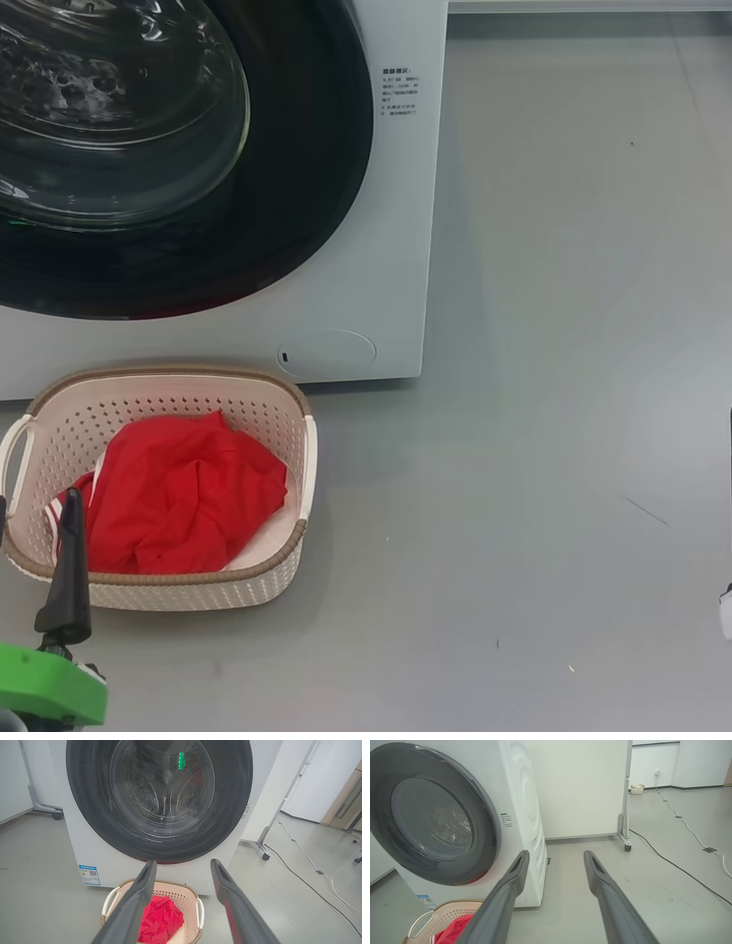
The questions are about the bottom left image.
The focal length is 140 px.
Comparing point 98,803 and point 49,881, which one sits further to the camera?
point 49,881

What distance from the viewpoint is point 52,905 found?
0.459 meters

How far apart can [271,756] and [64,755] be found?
505 mm

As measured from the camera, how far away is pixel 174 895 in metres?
0.523

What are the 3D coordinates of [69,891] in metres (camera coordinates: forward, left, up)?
(0.522, 0.435, -0.165)

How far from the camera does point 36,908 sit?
17.03 inches

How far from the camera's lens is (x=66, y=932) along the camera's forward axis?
0.413 metres

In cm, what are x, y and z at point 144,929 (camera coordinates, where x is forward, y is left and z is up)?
(42.1, 11.4, -24.8)

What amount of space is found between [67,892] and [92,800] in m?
0.390

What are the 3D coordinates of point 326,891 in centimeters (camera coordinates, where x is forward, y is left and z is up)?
(95.4, -104.9, -31.4)

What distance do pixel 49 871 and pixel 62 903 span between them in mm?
180

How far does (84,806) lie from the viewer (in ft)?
1.166

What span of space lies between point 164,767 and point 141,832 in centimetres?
20.0

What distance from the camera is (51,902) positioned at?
468mm

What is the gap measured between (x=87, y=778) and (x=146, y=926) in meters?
0.440

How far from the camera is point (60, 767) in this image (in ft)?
1.026

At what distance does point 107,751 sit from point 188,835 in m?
0.301

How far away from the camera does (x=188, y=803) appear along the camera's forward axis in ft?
1.417

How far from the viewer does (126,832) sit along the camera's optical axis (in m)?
0.425

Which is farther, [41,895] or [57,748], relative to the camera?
[41,895]
